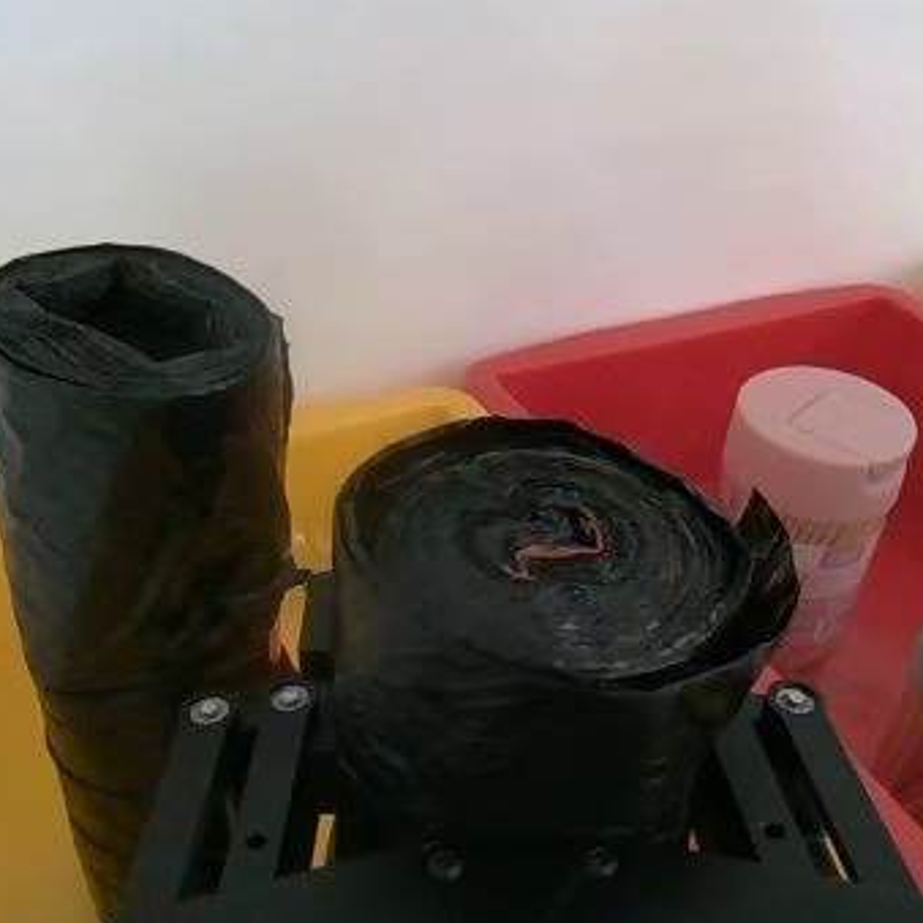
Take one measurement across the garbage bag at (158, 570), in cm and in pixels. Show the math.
True size ≈ 4.7 cm
Edges: (11, 594), (288, 550)
Size in the image = √((288 − 11)² + (594 − 550)²) = 280 px
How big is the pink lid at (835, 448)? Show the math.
True size ≈ 4.9 cm
Edges: (729, 426), (905, 463)
Size in the image = √((905 − 729)² + (463 − 426)²) = 180 px
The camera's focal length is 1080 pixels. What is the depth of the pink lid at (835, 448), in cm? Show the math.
Depth = focal length × true size / size in the image = 1080 × 4.9 / 180 = 29.4 cm
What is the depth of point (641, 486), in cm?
13.4
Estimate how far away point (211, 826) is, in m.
0.134
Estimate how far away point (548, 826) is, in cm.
11.8
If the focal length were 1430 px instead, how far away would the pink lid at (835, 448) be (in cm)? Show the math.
Depth = focal length × true size / size in the image = 1430 × 4.9 / 180 = 38.9 cm
